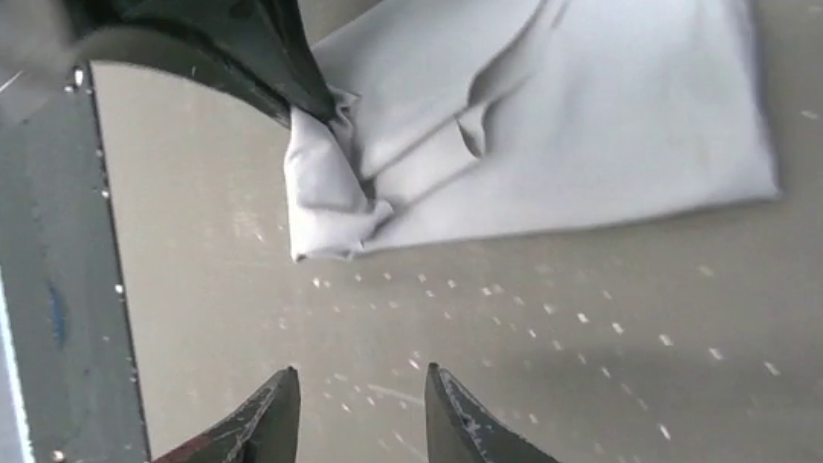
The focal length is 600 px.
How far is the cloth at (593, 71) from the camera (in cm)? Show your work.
Physical span: about 14.3 cm
Edges: (340, 103), (755, 52)
Span in pixels = sqrt((755 - 340)^2 + (103 - 52)^2) = 418 px
Depth = focal length * physical span / span in pixels = 600 * 14.3 / 418 = 20.5 cm
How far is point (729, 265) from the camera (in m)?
0.184
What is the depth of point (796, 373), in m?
0.179
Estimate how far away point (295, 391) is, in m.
0.138
